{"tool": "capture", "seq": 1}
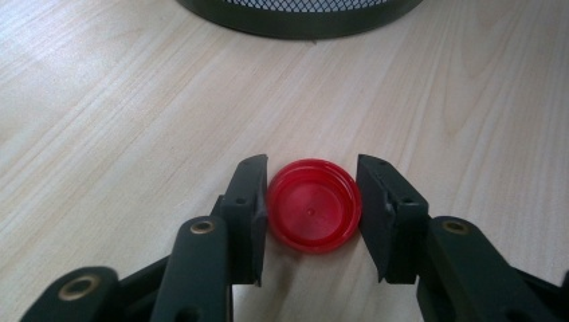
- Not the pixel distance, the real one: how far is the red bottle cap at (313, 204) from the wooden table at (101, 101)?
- 11.1 centimetres.
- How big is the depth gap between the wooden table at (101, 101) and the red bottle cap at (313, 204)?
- 4.2 centimetres.
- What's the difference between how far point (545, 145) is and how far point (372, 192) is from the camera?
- 4.3 centimetres.
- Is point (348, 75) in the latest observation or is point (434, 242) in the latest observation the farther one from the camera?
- Point (348, 75) in the latest observation.
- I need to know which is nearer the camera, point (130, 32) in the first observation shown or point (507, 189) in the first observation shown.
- Point (507, 189) in the first observation shown.
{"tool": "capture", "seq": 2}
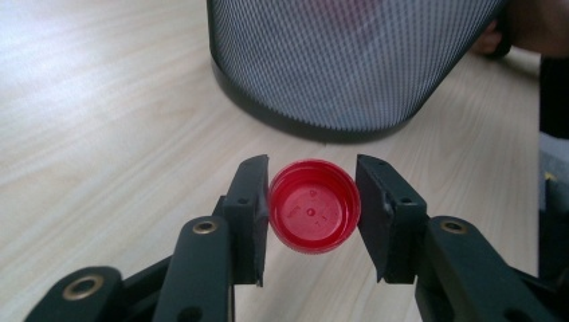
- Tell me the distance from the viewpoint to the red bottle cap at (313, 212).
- 9.2 centimetres.
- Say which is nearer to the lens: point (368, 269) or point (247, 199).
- Point (247, 199).
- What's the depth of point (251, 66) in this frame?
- 18.2 centimetres.
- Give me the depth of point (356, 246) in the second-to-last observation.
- 9.6 centimetres.
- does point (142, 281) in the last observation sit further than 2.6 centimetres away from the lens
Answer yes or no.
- Yes.
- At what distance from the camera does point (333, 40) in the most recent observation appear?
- 15.0 centimetres.
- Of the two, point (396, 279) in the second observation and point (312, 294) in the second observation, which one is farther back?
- Point (312, 294) in the second observation.
